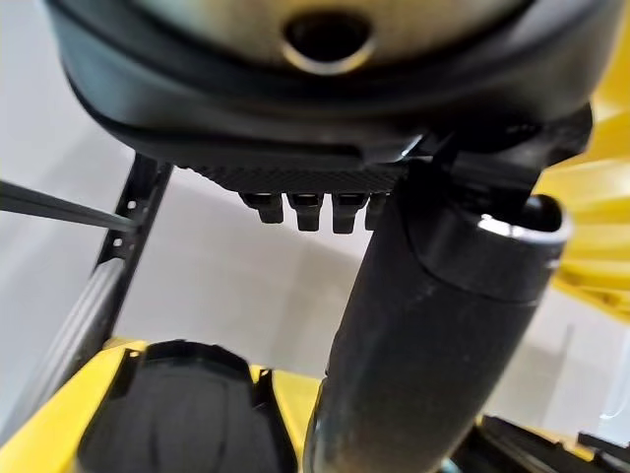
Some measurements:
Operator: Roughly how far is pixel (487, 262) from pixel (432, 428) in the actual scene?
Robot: Around 5.1 cm
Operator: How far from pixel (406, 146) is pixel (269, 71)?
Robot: Around 3.0 cm
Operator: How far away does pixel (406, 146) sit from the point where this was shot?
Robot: Around 6.2 cm
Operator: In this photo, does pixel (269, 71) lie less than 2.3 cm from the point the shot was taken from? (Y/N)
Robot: N
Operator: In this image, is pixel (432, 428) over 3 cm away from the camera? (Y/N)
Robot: Y
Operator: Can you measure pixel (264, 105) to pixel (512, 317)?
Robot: Around 7.1 cm
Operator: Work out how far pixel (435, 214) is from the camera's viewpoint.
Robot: Around 6.7 cm
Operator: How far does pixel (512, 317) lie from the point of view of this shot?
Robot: Around 7.0 cm
